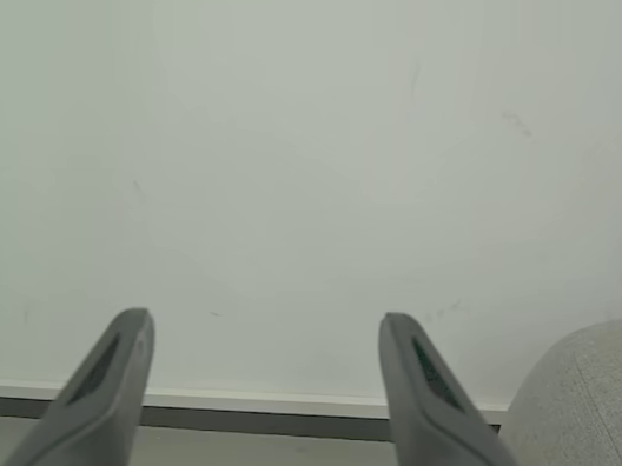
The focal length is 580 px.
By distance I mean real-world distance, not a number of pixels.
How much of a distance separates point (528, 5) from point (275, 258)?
14.81 inches

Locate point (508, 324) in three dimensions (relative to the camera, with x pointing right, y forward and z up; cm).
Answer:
(23.7, 71.2, -11.2)

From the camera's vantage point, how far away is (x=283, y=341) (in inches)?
30.03

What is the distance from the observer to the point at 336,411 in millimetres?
787

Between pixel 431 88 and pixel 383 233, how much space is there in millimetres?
168

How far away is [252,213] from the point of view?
2.282 ft

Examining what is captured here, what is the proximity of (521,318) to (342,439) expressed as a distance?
30.3 cm

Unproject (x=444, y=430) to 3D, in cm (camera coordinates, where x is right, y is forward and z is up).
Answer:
(1.9, 8.0, -2.8)

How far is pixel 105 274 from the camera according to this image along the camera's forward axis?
0.757 metres

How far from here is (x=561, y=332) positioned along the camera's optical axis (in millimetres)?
709

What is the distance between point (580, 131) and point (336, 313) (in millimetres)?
340

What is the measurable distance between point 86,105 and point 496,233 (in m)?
0.493

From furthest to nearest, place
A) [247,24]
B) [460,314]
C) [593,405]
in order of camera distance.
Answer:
[460,314], [247,24], [593,405]

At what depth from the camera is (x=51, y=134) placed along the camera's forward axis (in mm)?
688

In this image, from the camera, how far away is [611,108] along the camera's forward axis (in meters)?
0.603

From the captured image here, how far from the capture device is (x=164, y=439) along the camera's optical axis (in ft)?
2.716

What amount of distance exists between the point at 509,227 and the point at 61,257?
0.565 m

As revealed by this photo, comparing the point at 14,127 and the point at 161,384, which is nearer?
the point at 14,127

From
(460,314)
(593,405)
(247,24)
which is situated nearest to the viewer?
(593,405)

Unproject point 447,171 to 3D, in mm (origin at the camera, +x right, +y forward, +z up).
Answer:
(144, 647, 66)

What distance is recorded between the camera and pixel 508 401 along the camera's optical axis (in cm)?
75.9

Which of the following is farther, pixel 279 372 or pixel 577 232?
pixel 279 372

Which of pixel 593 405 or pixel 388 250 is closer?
pixel 593 405
